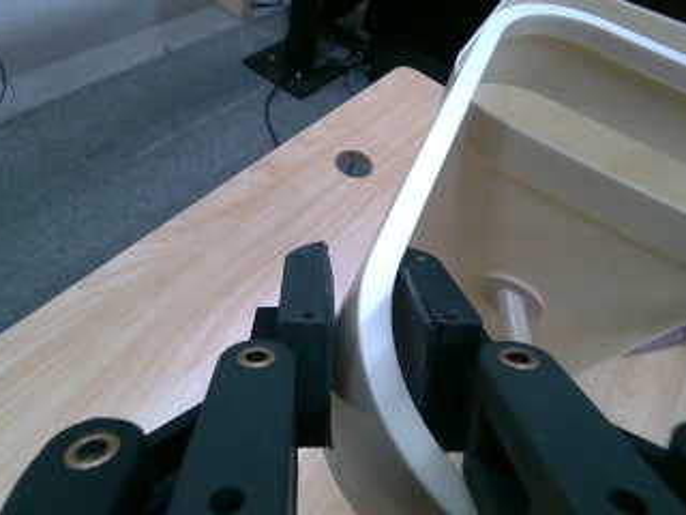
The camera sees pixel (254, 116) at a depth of 1.606 metres.
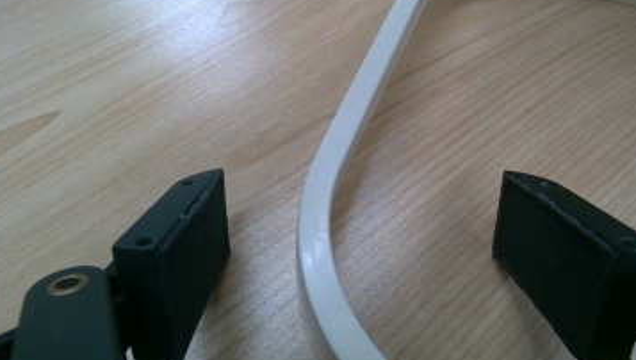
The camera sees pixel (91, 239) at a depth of 0.108 metres.
